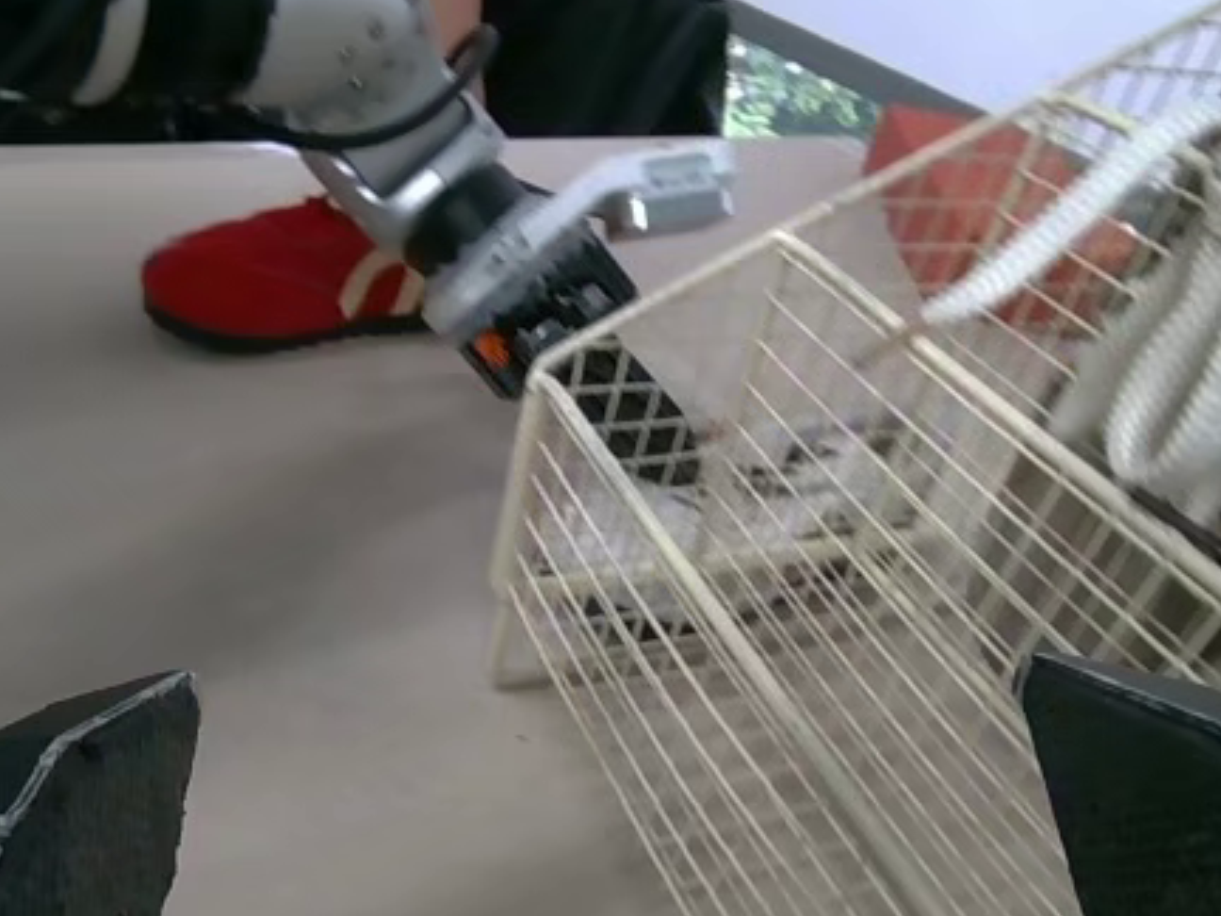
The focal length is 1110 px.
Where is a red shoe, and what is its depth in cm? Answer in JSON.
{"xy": [292, 278], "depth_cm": 44.0}
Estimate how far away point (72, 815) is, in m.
0.075
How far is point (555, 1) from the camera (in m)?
0.902
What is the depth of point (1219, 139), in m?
0.213
